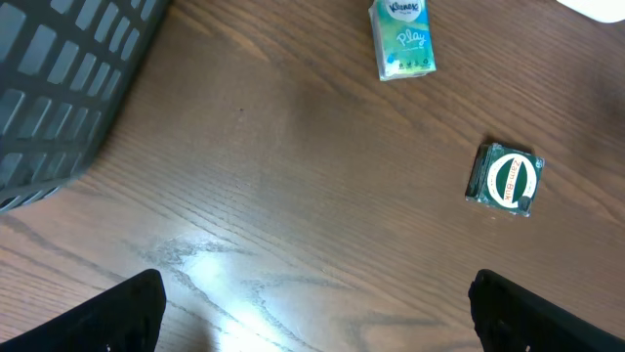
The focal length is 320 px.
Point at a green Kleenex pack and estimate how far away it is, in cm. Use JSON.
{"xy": [402, 39], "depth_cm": 29.9}
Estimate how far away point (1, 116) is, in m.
0.16
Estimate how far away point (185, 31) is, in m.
0.31
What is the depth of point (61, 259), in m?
0.30
